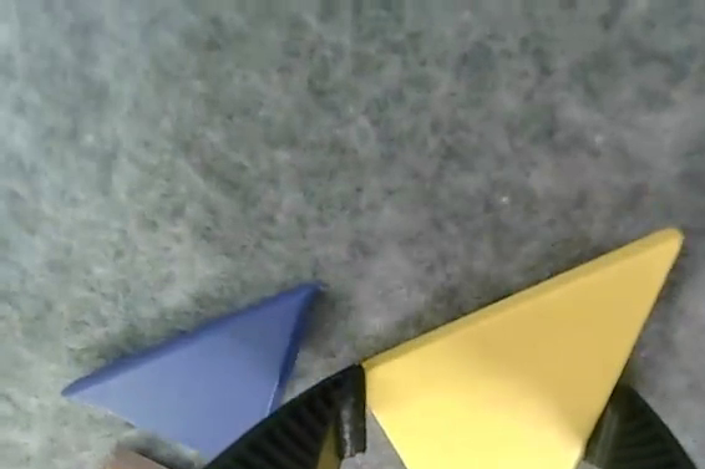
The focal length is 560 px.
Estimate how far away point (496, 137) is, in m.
0.099
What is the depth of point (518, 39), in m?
0.092
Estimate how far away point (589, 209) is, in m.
0.102
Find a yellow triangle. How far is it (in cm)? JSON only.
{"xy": [488, 403], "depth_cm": 11.4}
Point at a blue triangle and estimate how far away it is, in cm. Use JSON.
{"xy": [206, 385], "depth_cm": 12.6}
